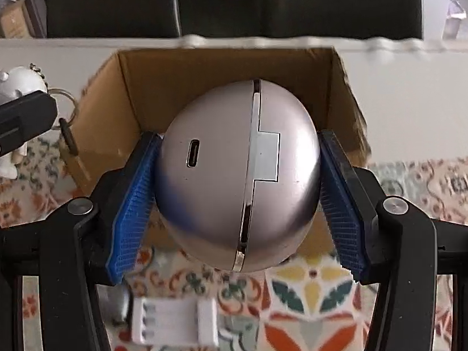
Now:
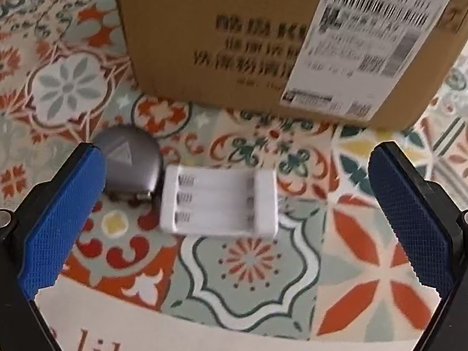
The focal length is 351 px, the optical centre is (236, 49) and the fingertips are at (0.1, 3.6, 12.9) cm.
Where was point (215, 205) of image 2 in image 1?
[171, 325]
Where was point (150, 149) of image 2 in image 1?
[122, 285]
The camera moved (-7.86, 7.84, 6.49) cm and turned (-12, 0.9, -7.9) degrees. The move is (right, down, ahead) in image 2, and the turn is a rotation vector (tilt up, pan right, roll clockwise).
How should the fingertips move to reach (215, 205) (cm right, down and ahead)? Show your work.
Match in image 1: (171, 325)
Lens distortion: too large to triangulate
Depth ≈ 21.8 cm
Right of the camera ≈ -1.4 cm
Down from the camera ≈ 10.5 cm
From the fingertips = (right, down, depth) - fingertips = (-1.4, 10.5, 21.8) - (0.1, 3.6, 12.9) = (-1.5, 6.9, 8.9) cm
If I closed now, would that point be between the fingertips? no
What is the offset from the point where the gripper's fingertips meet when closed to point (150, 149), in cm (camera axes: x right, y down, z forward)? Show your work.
Match in image 1: (122, 285)
Lens distortion: too large to triangulate
Depth ≈ 22.8 cm
Right of the camera ≈ -5.9 cm
Down from the camera ≈ 6.8 cm
From the fingertips = (right, down, depth) - fingertips = (-5.9, 6.8, 22.8) - (0.1, 3.6, 12.9) = (-6.0, 3.2, 9.9) cm
If I closed now, would that point be between the fingertips? no
